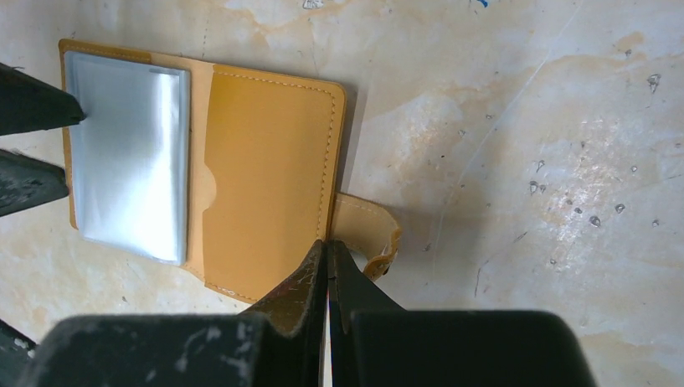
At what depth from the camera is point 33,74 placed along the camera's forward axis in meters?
0.204

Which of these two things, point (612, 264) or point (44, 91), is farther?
point (44, 91)

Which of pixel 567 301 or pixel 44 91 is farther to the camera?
pixel 44 91

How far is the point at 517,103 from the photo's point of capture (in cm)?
11.6

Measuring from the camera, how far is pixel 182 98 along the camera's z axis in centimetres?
15.9

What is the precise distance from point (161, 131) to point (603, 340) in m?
0.194

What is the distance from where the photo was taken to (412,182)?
134 millimetres

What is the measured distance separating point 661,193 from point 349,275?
0.314 ft

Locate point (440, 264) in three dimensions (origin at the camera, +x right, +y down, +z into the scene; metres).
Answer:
(0.037, 0.027, 0.137)

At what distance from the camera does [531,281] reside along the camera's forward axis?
12.6 centimetres

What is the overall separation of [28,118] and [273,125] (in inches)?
4.56

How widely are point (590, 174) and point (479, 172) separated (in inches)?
1.29

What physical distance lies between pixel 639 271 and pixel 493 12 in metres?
0.093

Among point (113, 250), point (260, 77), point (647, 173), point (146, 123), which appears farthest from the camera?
point (113, 250)

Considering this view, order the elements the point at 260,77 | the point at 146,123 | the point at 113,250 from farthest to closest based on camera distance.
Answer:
the point at 113,250 > the point at 146,123 > the point at 260,77

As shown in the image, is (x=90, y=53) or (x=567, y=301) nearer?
(x=567, y=301)

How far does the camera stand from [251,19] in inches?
5.68

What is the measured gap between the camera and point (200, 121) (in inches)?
6.33

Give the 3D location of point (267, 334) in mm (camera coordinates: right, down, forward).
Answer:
(-8, 14, 37)

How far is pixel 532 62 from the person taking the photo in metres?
0.112

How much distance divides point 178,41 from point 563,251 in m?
0.175

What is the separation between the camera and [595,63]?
0.106 meters

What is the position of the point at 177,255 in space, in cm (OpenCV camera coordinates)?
(-8.3, 3.1, 18.1)
